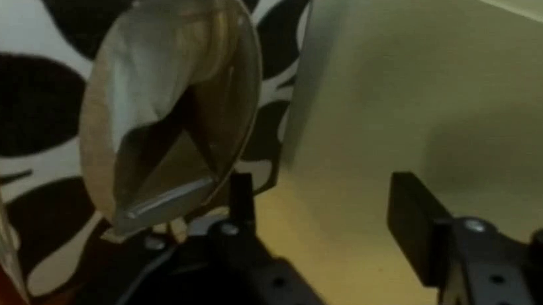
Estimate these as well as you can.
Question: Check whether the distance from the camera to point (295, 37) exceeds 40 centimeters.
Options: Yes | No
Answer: No

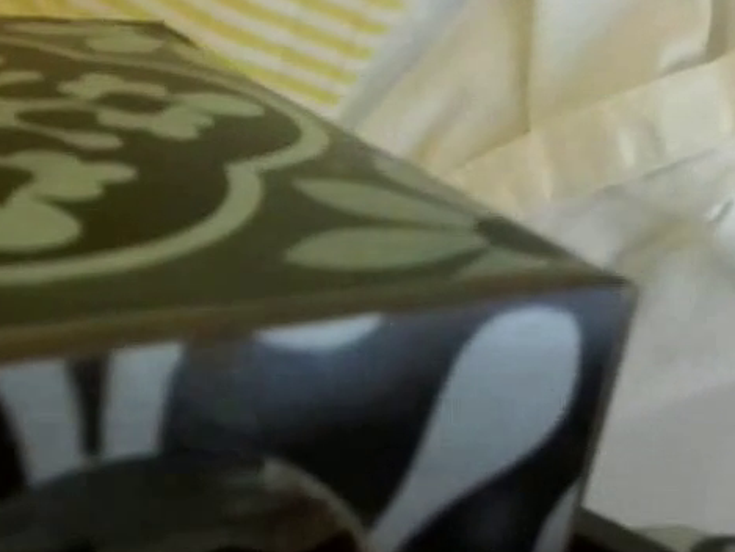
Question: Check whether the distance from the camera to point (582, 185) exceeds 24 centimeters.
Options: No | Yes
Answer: Yes

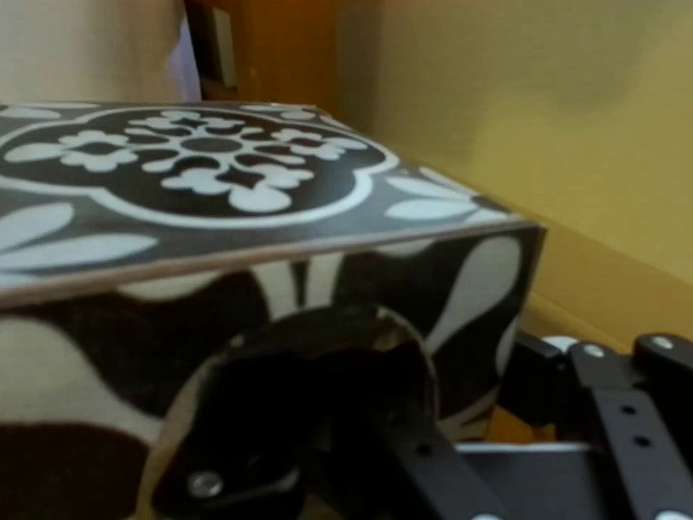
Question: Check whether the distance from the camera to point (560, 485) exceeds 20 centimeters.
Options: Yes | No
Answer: No

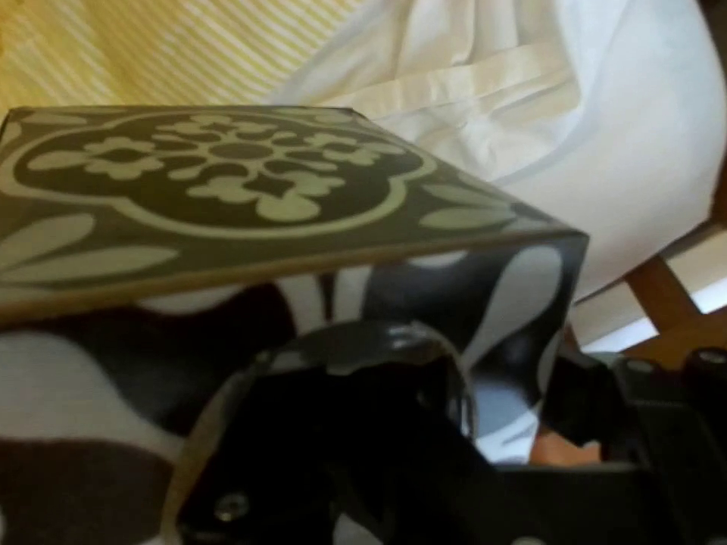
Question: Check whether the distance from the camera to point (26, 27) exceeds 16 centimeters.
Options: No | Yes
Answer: Yes

